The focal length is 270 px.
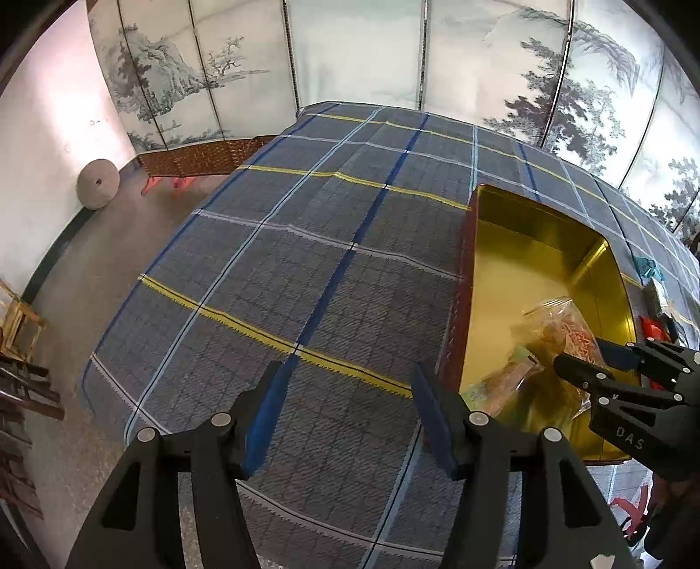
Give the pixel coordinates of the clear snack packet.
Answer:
(565, 333)

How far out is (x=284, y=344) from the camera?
0.641 ft

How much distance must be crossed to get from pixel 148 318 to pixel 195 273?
67 millimetres

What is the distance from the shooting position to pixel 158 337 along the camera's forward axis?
0.199m

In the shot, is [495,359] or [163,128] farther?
[163,128]

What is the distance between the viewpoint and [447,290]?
0.713ft

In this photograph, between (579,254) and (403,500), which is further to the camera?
(579,254)

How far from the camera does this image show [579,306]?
20.2cm

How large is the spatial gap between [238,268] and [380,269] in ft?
0.431

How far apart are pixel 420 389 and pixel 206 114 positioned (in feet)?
5.059

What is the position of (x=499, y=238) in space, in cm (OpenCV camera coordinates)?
(15.9, -6.2, 24.9)

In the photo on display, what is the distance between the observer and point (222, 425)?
7.0 centimetres

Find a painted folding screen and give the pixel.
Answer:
[350,53]

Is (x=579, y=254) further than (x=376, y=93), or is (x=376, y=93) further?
(x=376, y=93)

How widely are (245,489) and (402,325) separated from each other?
0.166m

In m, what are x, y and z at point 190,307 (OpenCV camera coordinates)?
(-0.144, 0.009, 0.216)

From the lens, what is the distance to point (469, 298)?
0.513 feet

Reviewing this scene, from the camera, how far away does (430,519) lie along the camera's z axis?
0.403 ft

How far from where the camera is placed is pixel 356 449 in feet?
0.502
